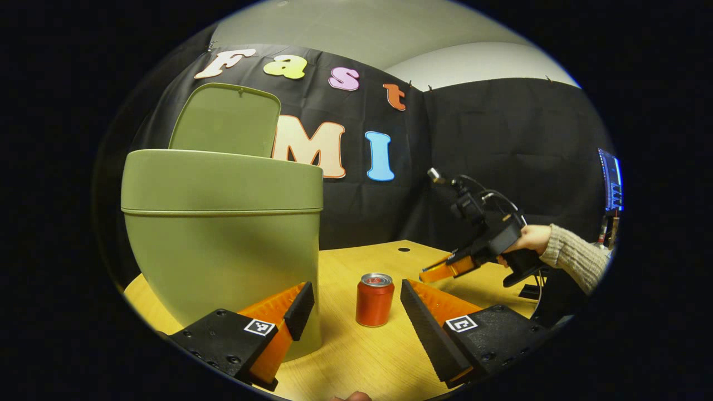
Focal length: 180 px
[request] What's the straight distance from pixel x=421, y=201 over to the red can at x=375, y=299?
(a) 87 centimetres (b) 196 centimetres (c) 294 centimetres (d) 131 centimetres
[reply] a
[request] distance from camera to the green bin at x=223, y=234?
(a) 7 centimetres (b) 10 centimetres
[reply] b
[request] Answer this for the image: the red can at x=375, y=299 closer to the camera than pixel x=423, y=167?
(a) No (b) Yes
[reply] b
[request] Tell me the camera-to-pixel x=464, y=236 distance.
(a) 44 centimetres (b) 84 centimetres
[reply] b
